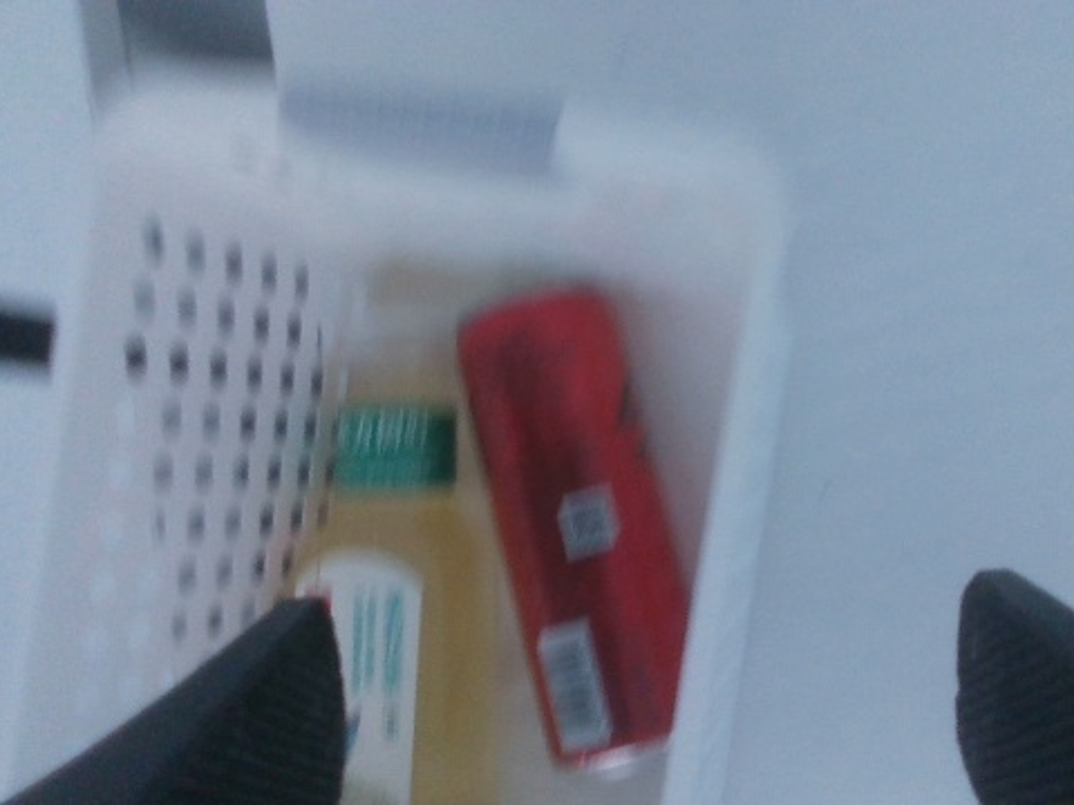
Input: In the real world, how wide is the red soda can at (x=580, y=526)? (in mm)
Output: 54
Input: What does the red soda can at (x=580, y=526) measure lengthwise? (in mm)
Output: 152
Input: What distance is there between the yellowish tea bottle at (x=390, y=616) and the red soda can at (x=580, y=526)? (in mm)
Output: 67
